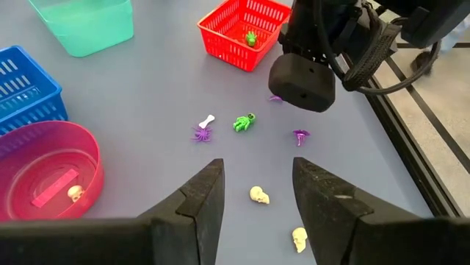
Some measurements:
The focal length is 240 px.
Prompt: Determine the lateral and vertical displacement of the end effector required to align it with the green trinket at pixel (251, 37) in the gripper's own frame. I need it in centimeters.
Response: Aligning the claw with the green trinket at pixel (251, 37) in gripper coordinates takes 2.1 cm right and 6.3 cm up.

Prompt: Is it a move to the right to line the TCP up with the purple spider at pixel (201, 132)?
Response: no

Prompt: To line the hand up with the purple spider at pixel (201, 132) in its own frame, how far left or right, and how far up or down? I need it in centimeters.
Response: Move the gripper 5.5 cm left and 6.0 cm down.

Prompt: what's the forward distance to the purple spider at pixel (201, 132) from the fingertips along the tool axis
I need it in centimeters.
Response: It's 21.0 cm.

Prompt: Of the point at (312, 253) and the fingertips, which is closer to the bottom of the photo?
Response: The point at (312, 253) is closer to the bottom edge than the fingertips.

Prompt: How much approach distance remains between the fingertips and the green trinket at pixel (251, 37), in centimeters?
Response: 37.9 cm.

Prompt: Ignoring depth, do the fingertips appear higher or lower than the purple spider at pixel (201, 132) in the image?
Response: The fingertips are lower in the image.

